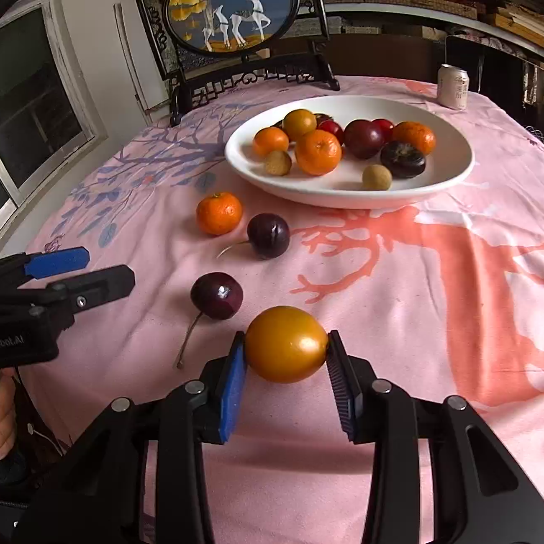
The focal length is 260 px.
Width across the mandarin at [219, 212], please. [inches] Probably around 1.5 in.
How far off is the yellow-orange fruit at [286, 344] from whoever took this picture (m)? 0.103 m or so.
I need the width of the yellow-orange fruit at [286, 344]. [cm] Best guess: 3.6 cm.
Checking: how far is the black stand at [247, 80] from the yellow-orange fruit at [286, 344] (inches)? Approximately 24.7 in.
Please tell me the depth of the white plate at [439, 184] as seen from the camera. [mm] Depth: 148 mm.
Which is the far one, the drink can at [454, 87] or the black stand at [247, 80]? The black stand, I'd say.
